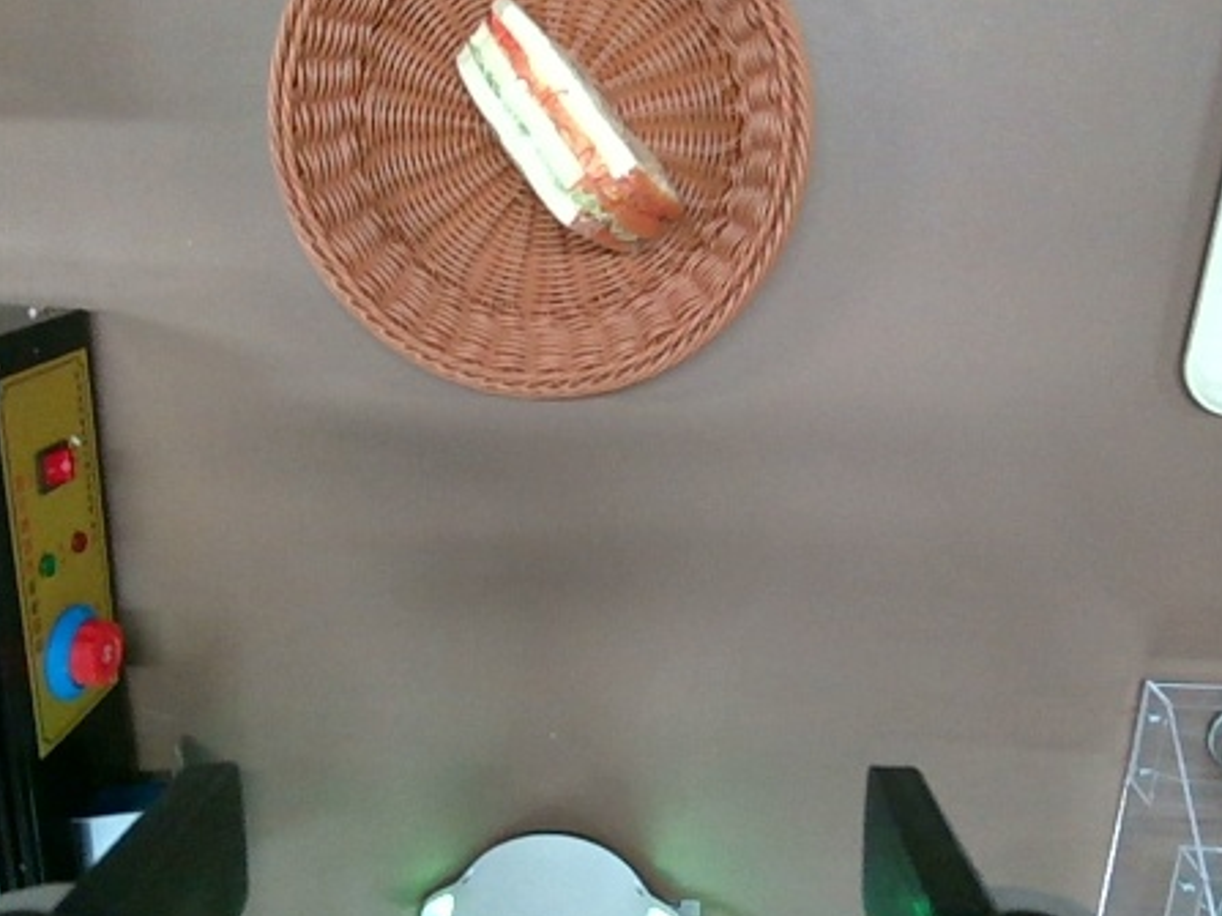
The sandwich is approximately 2.1 inches in width.
Between the red button and the sandwich, the one that lies farther from the camera is the red button.
Taking its longest dimension, the sandwich measures about 5.7 inches.
